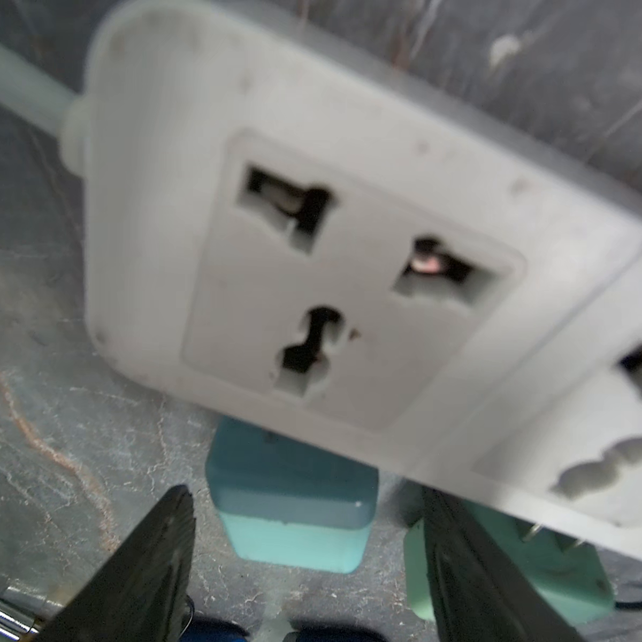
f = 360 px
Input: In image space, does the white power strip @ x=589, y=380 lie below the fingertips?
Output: No.
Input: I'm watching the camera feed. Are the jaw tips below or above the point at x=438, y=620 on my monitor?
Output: Above.
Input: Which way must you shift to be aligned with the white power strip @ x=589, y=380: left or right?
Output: Right.
